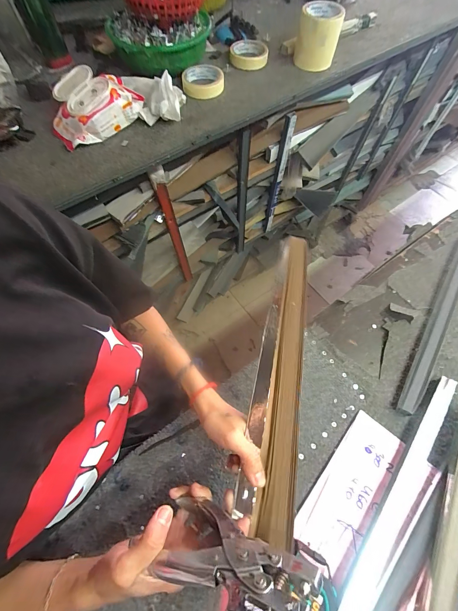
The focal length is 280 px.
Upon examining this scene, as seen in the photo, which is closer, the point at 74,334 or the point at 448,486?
the point at 74,334

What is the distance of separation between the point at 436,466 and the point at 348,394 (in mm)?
145

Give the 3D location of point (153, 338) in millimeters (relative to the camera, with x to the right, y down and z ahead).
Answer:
(-106, 47, 393)

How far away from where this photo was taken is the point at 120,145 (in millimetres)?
539

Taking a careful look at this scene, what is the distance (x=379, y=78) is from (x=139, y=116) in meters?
0.844

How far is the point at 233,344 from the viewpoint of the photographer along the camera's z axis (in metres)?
1.468

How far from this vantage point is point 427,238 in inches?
23.11

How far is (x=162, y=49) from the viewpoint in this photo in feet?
1.820

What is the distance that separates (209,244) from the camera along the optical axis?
1.033m

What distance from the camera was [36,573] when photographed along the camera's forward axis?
278 mm

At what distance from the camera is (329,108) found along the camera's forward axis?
2.769ft

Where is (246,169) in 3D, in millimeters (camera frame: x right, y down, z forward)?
(51, -392, 799)

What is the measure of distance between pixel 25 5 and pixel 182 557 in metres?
0.937

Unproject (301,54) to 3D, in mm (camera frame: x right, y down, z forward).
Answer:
(171, -595, 659)

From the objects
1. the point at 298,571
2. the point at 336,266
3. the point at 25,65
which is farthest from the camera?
the point at 336,266

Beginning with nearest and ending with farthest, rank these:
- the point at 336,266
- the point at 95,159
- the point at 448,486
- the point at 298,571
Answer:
1. the point at 298,571
2. the point at 448,486
3. the point at 95,159
4. the point at 336,266

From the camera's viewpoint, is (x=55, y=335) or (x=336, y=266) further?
(x=336, y=266)

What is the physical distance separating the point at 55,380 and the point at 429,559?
465 mm

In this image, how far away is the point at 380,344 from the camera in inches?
18.97

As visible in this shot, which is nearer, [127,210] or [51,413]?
[51,413]

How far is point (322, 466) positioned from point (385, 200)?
1985 mm

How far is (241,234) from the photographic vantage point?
3.457ft

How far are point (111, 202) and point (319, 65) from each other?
60.0 cm
